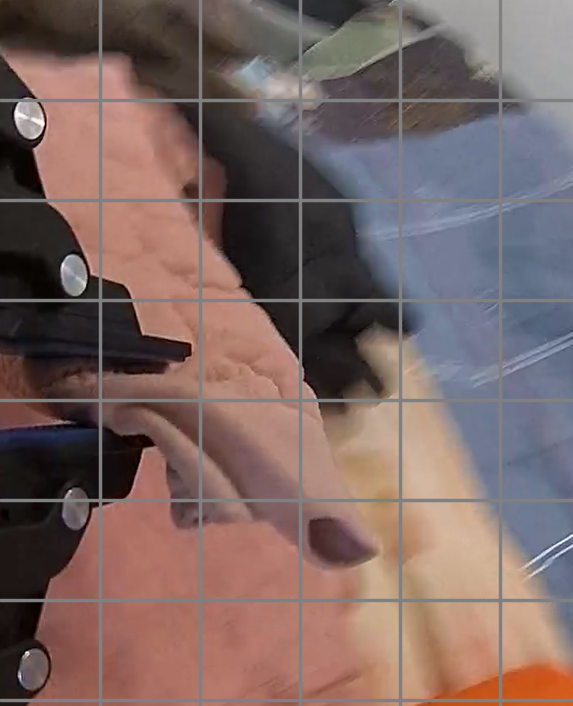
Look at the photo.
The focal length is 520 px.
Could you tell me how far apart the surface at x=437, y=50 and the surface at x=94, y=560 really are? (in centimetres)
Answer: 147.0
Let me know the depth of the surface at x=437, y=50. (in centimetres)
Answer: 123.5
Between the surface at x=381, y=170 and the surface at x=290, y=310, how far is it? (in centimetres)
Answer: 82.1
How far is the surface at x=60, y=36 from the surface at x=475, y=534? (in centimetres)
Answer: 67.2
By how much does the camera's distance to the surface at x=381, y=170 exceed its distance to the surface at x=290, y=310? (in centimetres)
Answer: 70.9
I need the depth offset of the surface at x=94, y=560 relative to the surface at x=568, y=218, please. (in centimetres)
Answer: -71.3
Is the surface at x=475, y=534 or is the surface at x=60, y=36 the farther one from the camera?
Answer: surface at x=475, y=534
